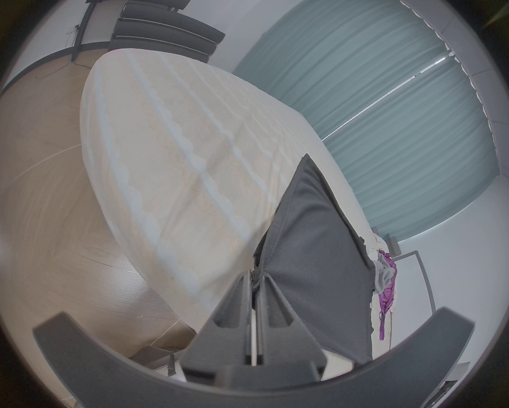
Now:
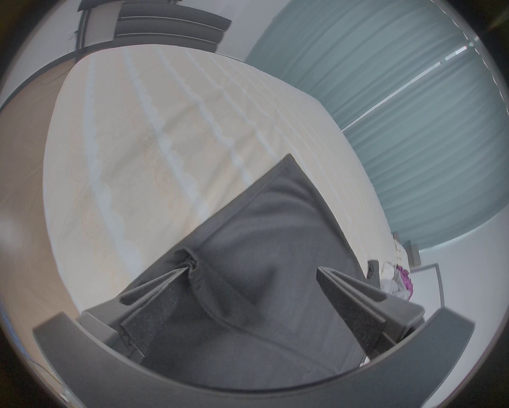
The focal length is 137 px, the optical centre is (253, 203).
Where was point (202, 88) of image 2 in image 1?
[237, 108]
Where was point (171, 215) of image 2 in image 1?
[257, 200]
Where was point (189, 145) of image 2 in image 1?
[251, 155]
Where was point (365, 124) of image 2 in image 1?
[343, 134]
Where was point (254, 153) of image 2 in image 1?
[282, 163]
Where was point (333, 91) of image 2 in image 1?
[314, 105]
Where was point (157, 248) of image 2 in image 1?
[256, 222]
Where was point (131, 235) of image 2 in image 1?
[238, 213]
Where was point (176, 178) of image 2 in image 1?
[253, 178]
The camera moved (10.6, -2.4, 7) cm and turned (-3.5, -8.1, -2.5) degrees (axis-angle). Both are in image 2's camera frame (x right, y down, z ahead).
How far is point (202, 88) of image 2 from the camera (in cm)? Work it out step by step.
Match in image 1: (237, 108)
Lens distortion: too large to triangulate
Estimated depth ≈ 19.8 cm
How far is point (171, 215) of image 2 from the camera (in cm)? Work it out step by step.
Match in image 1: (257, 200)
Lens distortion: too large to triangulate
Estimated depth ≈ 11.3 cm
